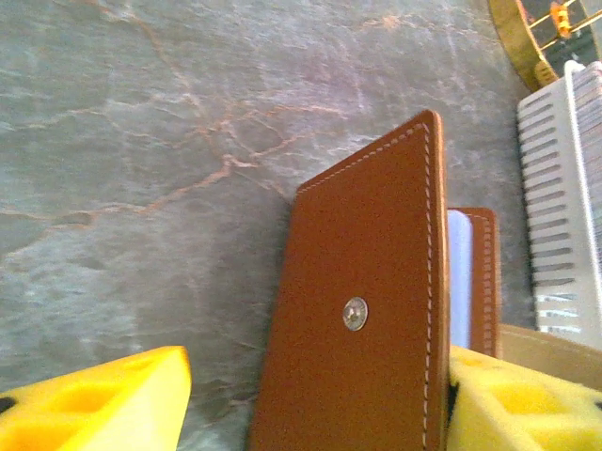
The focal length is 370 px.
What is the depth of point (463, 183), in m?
0.231
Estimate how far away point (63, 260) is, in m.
0.112
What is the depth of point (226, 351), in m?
0.132
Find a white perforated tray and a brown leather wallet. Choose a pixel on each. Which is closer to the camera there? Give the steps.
White perforated tray: at (559, 210), depth ≈ 24.0 cm
Brown leather wallet: at (341, 387), depth ≈ 9.4 cm
Depths: 9.4 < 24.0
Closer to the camera: brown leather wallet
